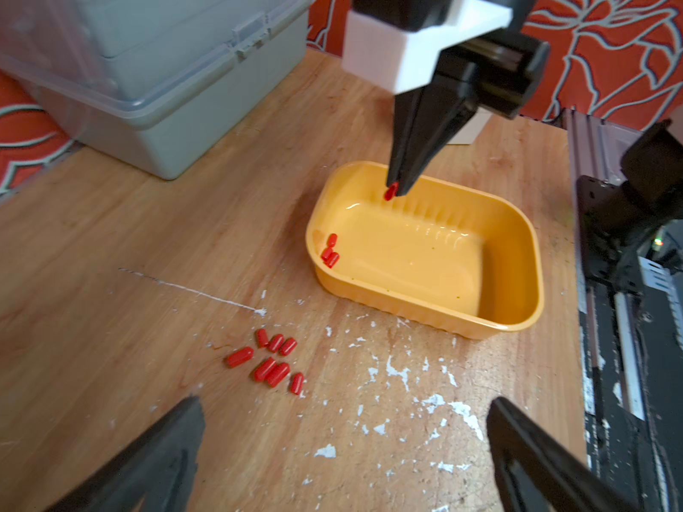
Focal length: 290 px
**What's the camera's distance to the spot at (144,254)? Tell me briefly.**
33.8 cm or so.

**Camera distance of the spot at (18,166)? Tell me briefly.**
I'd say 38.3 cm.

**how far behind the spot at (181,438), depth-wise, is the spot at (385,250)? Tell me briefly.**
Approximately 28.7 cm.

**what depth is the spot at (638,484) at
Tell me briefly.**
Approximately 27.0 cm.

